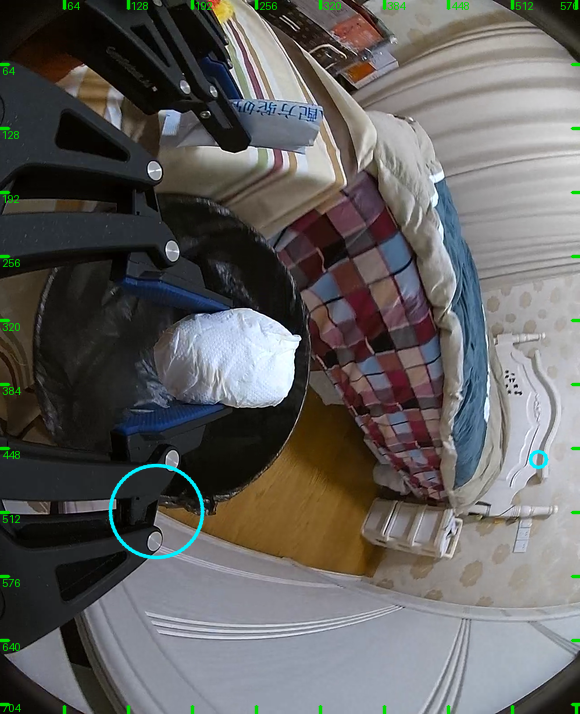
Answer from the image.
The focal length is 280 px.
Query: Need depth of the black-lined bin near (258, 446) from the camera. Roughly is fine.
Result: Estimated at 11 inches.
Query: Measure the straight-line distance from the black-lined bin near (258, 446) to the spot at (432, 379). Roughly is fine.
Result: It's about 23 inches.
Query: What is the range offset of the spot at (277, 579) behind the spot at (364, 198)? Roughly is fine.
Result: The spot at (277, 579) sits 5 inches further back.
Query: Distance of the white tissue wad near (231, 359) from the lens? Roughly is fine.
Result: I'd estimate 4 inches.
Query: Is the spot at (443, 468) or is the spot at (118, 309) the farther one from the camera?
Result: The farther one is the spot at (443, 468).
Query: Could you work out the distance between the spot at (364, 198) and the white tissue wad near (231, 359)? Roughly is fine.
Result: Just about 18 inches.
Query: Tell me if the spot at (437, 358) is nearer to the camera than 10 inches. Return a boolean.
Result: False
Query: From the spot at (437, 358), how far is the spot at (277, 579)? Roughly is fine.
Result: Roughly 28 inches.
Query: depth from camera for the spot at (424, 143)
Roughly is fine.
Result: Roughly 30 inches.
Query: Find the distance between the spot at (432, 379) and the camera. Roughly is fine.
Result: About 27 inches.
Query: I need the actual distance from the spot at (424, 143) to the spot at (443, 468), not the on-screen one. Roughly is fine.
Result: 52 inches
